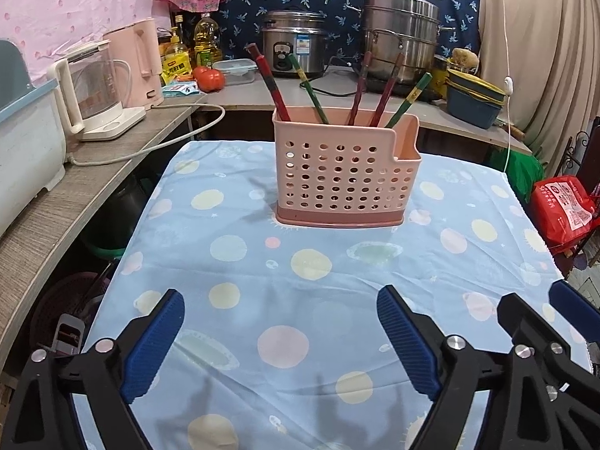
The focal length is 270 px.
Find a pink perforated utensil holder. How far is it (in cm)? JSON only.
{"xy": [339, 174], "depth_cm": 30.9}
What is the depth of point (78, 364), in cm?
5.4
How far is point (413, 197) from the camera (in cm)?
40.1
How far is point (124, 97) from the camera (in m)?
0.544
